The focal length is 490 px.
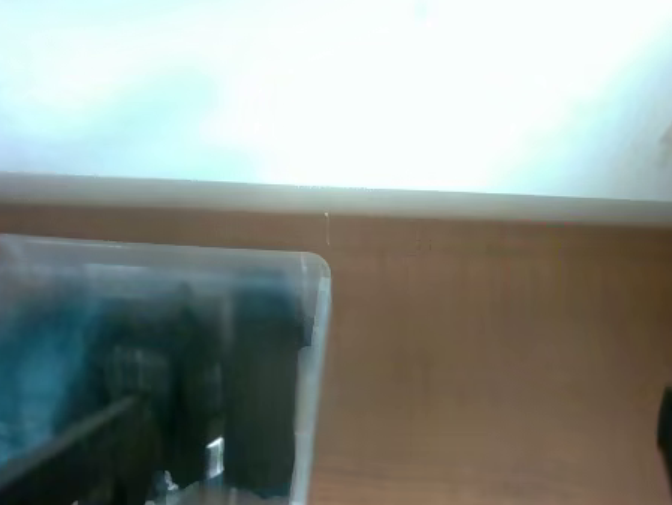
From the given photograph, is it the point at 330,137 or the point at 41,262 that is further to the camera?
the point at 330,137

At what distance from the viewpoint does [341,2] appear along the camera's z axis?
0.503 meters

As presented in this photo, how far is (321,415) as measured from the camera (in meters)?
0.581

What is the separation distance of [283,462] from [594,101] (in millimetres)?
540

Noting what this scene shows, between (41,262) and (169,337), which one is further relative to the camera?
(41,262)

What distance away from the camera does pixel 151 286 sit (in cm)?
60.1

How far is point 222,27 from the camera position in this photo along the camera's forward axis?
547 millimetres

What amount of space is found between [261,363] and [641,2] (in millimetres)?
526

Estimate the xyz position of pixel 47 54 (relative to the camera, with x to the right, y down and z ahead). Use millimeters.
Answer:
(-340, -235, 608)

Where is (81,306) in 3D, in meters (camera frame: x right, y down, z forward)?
(-0.286, 0.061, 0.580)

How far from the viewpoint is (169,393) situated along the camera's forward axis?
0.467m

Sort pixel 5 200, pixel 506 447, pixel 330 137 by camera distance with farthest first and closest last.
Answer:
1. pixel 5 200
2. pixel 330 137
3. pixel 506 447

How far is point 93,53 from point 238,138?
7.60 inches

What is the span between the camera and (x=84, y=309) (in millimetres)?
578

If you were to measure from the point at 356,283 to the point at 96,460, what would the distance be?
0.597m

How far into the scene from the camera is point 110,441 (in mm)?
83

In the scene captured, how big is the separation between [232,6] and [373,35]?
0.152 m

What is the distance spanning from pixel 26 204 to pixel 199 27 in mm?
424

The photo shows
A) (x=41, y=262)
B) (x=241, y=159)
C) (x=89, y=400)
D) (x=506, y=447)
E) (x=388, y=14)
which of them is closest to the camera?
(x=89, y=400)

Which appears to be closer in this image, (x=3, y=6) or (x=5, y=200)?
(x=3, y=6)

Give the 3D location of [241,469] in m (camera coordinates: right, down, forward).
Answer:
(-0.081, 0.190, 0.436)

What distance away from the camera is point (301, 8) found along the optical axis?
0.514 metres

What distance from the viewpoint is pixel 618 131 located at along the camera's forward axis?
23.76 inches
